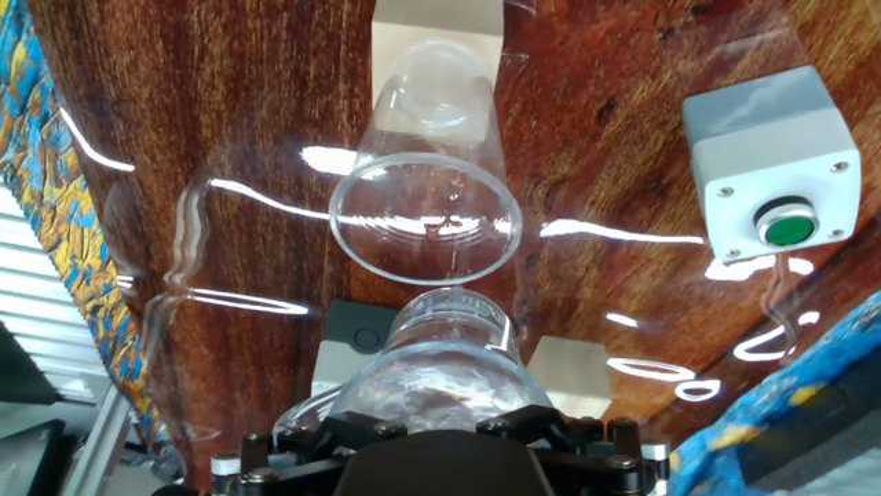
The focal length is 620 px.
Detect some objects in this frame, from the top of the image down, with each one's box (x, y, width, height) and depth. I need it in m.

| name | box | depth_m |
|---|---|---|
| blue patterned cloth | [0, 0, 168, 444] | 0.444 |
| clear plastic cup | [329, 43, 193, 242] | 0.272 |
| blue patterned cloth | [673, 292, 208, 204] | 0.786 |
| beige block | [527, 336, 86, 83] | 0.555 |

